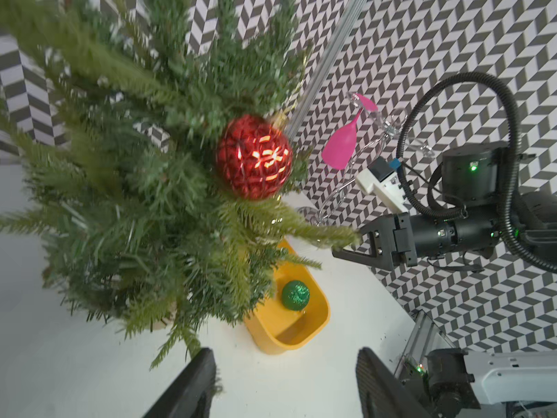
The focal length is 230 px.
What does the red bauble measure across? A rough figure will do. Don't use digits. Forty-nine millimetres.
